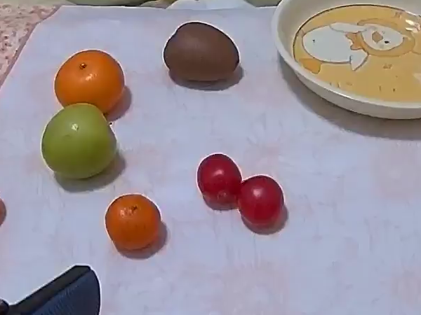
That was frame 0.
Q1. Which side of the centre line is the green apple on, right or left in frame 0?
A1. Left

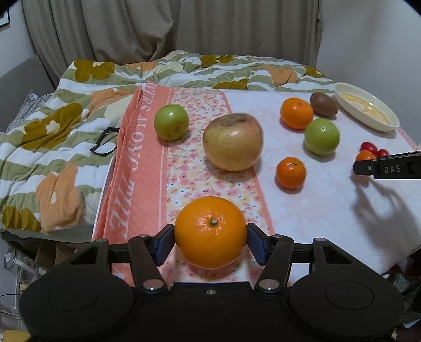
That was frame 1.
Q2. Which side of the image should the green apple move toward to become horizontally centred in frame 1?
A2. Left

